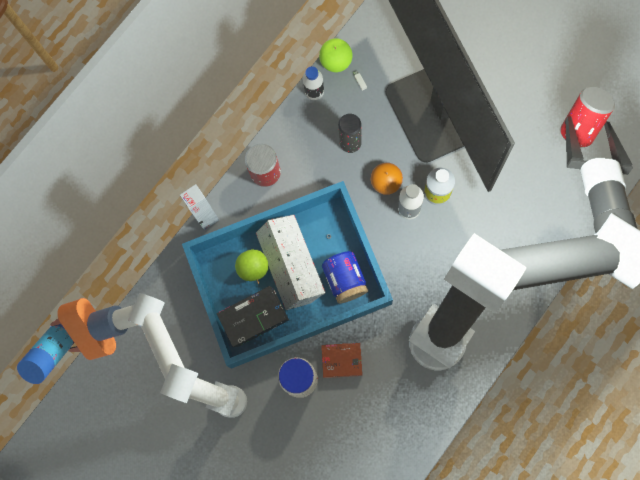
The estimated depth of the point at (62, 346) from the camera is 1.84 m.
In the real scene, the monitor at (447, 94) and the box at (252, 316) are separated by 0.65 m, point to point.
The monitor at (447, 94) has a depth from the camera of 1.97 m.
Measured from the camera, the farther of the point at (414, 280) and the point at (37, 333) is the point at (37, 333).
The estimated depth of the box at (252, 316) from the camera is 1.97 m.
